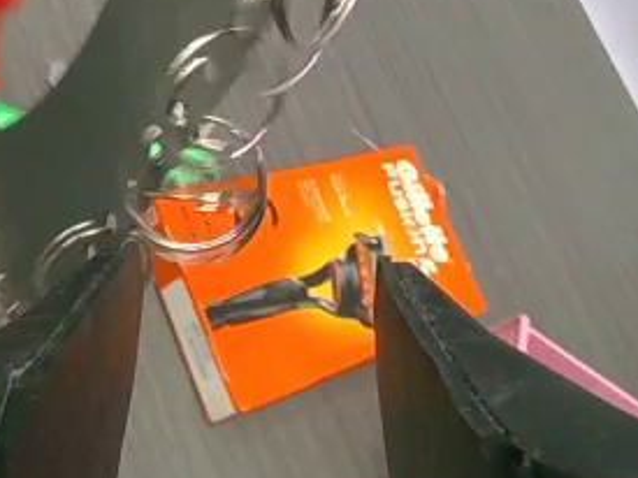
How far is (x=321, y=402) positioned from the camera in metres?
0.42

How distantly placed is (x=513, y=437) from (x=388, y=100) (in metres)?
0.48

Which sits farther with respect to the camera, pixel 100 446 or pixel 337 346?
pixel 337 346

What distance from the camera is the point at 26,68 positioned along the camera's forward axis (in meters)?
0.40

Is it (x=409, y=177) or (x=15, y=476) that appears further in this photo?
(x=409, y=177)

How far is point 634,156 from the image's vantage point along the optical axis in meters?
0.70

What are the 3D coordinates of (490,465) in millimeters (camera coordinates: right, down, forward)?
(14, 18, 76)

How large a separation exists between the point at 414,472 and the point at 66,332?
45 mm

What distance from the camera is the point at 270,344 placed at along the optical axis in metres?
0.39

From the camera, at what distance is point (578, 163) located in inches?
25.53

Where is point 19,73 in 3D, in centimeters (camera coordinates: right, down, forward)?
(-13.3, -7.3, 39.2)

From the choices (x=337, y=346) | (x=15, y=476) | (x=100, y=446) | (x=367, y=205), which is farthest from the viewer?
(x=367, y=205)

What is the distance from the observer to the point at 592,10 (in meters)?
0.77

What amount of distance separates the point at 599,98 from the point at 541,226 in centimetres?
17.2

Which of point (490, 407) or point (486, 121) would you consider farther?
point (486, 121)

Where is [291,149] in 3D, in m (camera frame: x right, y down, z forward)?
(-0.015, -0.047, 0.477)

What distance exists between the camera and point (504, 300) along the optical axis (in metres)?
0.54

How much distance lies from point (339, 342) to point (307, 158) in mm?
111

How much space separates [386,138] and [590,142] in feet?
0.70

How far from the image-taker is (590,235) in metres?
0.62

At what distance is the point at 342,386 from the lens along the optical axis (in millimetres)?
437

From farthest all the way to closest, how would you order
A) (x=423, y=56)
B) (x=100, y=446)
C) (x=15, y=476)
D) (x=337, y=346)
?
(x=423, y=56)
(x=337, y=346)
(x=100, y=446)
(x=15, y=476)

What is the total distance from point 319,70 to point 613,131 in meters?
0.29
